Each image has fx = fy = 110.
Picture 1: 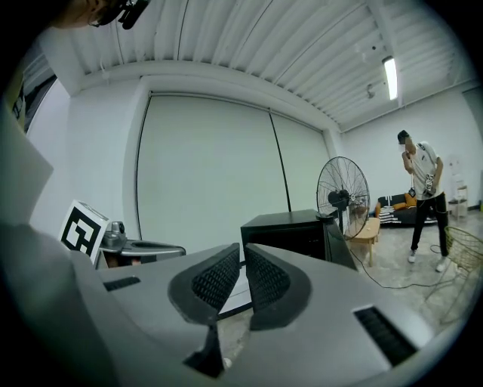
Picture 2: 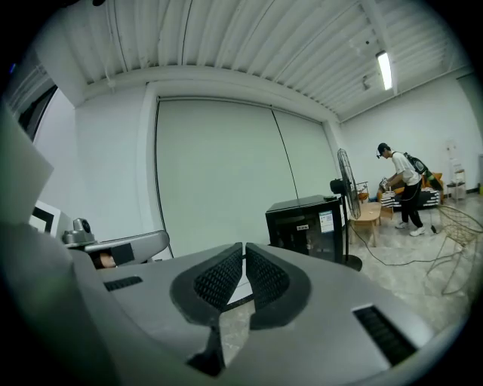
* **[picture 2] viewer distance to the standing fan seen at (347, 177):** 961 millimeters
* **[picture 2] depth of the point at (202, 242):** 1067 millimeters
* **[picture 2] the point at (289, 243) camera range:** 575 millimeters
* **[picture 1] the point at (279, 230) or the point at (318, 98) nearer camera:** the point at (279, 230)
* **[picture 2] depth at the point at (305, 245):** 535 millimeters
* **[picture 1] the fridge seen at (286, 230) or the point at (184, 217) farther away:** the point at (184, 217)
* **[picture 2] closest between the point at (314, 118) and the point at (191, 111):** the point at (191, 111)
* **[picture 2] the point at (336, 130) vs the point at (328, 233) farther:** the point at (336, 130)
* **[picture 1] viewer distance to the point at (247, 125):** 1437 millimeters
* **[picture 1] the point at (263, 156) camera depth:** 1459 millimeters
